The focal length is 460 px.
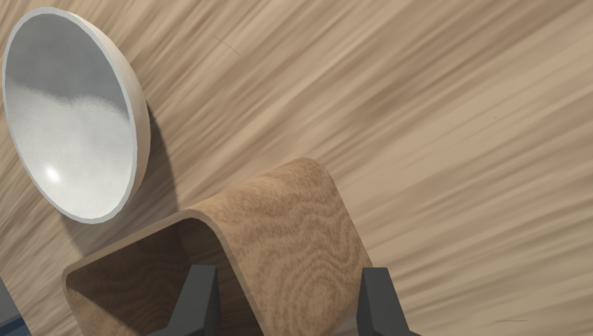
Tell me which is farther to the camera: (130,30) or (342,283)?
(130,30)

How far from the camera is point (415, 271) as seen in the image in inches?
7.33

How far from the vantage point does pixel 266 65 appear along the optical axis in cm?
19.9

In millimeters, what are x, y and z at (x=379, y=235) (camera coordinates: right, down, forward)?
(34, 28, 191)

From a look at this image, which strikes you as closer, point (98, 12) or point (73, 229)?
point (98, 12)

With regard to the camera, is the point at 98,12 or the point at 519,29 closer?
the point at 519,29

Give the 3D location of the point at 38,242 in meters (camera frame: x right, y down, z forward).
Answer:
(-0.193, 0.056, 0.346)

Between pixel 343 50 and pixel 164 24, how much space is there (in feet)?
0.32

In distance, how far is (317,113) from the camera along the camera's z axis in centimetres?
19.2

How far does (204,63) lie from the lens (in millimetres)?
217

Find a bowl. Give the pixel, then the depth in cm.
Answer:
(75, 114), 27.4 cm

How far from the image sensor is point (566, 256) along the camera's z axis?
0.15m

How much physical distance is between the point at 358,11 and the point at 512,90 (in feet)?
0.20

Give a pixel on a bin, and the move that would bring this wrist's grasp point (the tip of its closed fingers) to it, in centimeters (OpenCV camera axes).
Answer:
[265, 245], offset (-0.8, -1.4, 0.5)

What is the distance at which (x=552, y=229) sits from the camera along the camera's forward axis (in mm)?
155

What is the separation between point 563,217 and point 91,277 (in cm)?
19.2

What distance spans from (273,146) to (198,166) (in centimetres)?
4.9

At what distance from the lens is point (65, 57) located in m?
0.26

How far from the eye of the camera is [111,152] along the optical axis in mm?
265
